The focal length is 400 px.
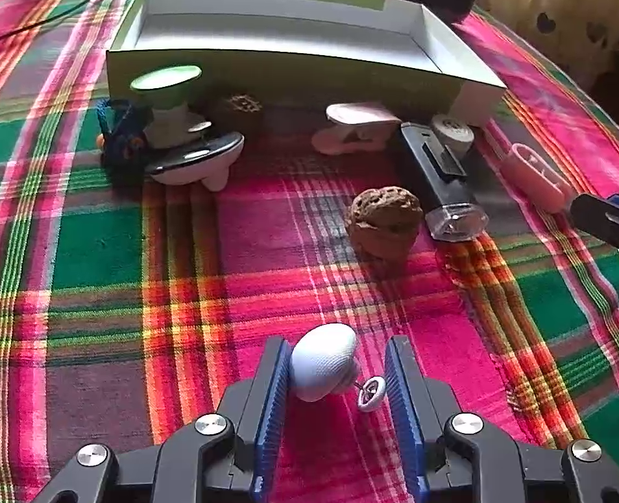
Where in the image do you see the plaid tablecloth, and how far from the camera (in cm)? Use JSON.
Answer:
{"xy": [12, 260], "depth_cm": 12.9}

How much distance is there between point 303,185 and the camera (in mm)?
180

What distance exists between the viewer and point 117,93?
178 millimetres

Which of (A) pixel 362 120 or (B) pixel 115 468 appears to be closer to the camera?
(B) pixel 115 468

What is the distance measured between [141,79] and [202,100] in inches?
1.63

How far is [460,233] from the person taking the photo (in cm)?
17.2

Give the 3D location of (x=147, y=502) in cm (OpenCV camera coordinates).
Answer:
(-3.4, 5.1, 6.5)

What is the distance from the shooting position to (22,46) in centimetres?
22.1

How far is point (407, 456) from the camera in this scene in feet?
0.255

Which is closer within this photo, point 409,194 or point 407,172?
point 409,194

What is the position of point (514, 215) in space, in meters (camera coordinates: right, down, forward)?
(0.114, -0.020, 0.200)

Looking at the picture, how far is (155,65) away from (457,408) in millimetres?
191

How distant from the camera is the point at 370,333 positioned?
14.2 centimetres

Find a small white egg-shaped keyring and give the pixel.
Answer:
[323, 372]

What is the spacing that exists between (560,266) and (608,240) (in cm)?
3.8

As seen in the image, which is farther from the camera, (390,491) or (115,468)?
(390,491)

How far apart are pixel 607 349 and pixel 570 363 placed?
0.107ft

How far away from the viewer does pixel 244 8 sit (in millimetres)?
281

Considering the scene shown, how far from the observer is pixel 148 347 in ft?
0.402
